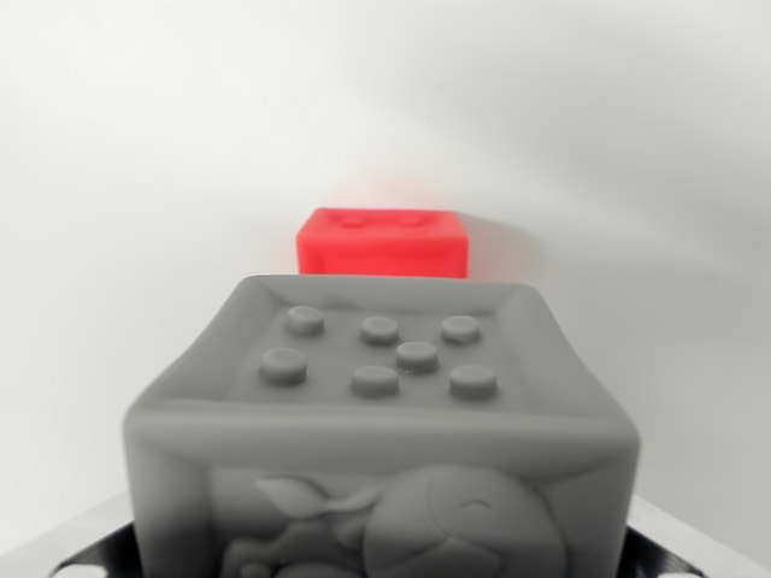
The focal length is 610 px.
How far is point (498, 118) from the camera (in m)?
0.229
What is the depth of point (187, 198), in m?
0.238
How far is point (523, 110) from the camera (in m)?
0.228
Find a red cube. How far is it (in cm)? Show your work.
Location: (341, 241)
Opposite edges: (296, 240), (467, 244)
Size in the image = sqrt((467 - 296)^2 + (244 - 240)^2) = 171 px
Real size ≈ 5.3 cm
Depth = focal length * real size / size in the image = 610 * 5.3 / 171 = 18.9 cm
